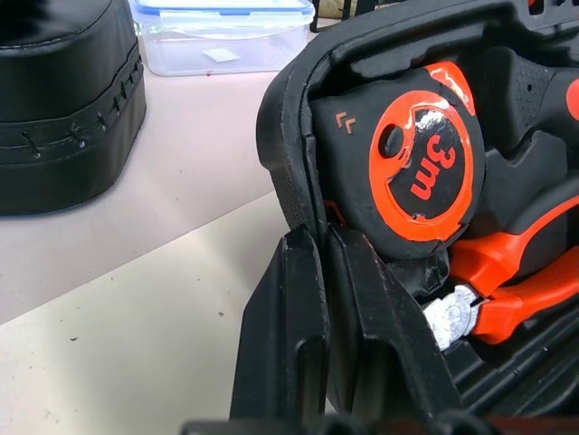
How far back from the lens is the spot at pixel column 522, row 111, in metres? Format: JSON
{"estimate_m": 0.128}
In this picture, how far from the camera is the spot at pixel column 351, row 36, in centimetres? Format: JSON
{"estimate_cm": 9.9}
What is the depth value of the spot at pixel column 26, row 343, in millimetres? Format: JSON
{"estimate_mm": 161}
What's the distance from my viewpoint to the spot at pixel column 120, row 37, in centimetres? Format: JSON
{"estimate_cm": 23.6}
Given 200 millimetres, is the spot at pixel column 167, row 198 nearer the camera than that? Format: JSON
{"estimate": false}
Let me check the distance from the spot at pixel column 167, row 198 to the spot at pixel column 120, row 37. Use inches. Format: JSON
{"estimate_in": 4.4}
